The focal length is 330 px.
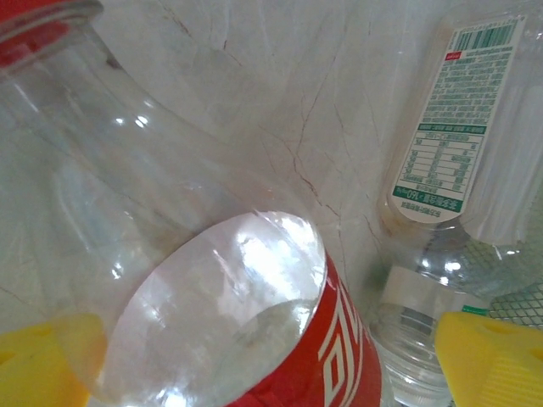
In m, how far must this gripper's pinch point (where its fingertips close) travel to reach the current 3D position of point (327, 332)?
0.030

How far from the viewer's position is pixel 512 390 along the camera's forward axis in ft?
0.215

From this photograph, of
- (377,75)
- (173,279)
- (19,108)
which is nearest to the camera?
(19,108)

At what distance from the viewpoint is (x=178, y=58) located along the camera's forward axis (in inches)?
3.76

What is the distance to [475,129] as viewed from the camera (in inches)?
4.57

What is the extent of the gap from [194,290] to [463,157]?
103 mm

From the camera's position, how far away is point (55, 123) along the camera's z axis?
8.4 cm

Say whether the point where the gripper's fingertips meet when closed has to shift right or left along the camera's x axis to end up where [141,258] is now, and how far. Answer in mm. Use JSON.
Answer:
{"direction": "left", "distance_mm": 40}

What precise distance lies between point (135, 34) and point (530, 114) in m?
0.126

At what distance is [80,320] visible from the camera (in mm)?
84

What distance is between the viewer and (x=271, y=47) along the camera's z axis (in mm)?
109

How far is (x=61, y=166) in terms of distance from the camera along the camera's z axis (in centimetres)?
8.7

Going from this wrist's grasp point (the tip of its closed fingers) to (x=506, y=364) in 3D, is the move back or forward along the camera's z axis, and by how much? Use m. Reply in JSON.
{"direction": "back", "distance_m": 0.025}

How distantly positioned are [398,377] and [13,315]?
13.8cm

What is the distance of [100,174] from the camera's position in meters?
0.092

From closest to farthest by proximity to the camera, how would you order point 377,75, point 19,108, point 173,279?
point 19,108
point 173,279
point 377,75

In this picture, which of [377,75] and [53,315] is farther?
[377,75]

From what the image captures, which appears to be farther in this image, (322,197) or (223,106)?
(322,197)

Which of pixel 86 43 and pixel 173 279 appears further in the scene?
pixel 173 279

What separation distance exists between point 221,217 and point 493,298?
4.62 inches

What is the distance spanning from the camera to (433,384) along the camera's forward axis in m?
0.134

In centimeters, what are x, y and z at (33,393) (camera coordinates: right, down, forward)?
(-4.7, 3.8, 6.7)

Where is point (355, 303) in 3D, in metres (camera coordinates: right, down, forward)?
(0.044, 0.049, 0.163)

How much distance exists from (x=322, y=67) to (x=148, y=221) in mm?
82

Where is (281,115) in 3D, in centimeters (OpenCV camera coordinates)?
(0.5, -3.1, 11.7)

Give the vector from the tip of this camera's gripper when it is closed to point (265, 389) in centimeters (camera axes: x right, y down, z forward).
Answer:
(-0.1, -0.2, -3.3)

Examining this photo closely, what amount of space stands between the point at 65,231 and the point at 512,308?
173 millimetres
